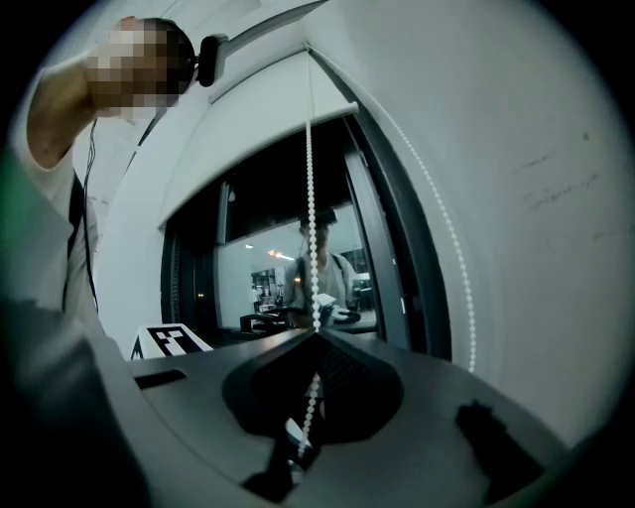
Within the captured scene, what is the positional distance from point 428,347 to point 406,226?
168 millimetres

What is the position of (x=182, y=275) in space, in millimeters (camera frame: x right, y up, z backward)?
(-540, -82, -467)

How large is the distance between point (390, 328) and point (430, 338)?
0.202 feet

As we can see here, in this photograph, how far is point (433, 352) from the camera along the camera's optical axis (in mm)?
149

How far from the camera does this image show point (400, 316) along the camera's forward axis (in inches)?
7.97

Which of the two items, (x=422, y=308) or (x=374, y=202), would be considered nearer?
(x=422, y=308)

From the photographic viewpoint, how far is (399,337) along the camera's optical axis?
19.7 centimetres

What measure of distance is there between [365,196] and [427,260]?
0.148 metres

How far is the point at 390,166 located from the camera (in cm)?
20.5

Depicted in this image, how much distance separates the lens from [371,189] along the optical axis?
24.9cm

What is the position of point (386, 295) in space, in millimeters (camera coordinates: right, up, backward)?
(104, -63, -216)

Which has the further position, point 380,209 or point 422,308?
point 380,209

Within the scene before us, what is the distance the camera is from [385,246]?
0.227m

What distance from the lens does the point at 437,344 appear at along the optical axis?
0.148 m

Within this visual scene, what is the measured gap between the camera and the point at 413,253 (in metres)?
0.178

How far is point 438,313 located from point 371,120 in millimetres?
354

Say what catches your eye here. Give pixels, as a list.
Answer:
- high blind (264, 139)
